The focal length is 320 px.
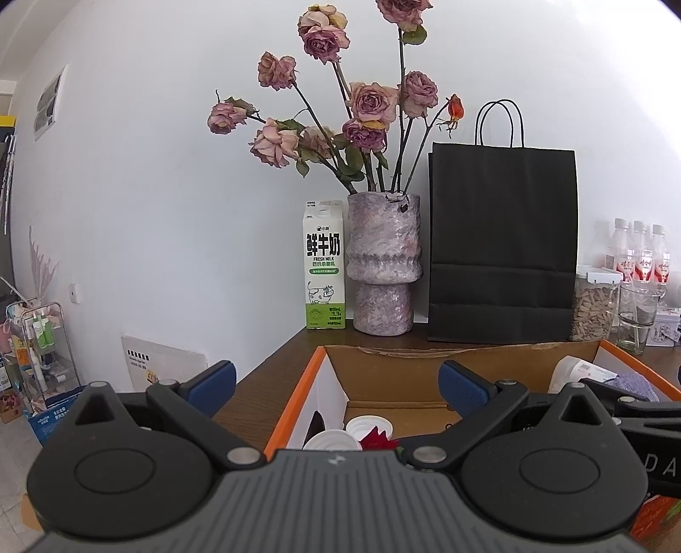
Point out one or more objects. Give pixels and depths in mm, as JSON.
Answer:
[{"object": "black paper bag", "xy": [502, 242], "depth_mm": 456}, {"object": "milk carton", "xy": [323, 268], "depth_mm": 561}, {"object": "open cardboard box", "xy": [383, 370], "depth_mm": 313}]

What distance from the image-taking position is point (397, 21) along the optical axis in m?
0.29

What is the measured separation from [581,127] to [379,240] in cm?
49.9

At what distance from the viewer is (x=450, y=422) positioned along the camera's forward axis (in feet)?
0.93

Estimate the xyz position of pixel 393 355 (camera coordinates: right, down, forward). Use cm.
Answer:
(5.5, 7.0, 30.8)

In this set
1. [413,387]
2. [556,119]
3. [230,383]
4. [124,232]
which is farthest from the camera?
[124,232]

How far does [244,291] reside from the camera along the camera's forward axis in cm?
74.1

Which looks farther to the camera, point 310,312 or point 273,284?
point 273,284

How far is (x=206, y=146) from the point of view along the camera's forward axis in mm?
697

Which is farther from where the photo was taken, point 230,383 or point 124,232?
point 124,232

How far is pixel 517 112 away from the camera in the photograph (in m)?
0.48

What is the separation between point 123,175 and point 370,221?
0.84m

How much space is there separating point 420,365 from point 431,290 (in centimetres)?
21.4

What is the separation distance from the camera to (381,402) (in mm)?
320

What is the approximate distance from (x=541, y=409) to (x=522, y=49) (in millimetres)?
717

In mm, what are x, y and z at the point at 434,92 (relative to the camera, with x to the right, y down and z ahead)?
(138, -276, 381)

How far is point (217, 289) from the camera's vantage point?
30.10 inches

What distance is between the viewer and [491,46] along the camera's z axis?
0.46 m
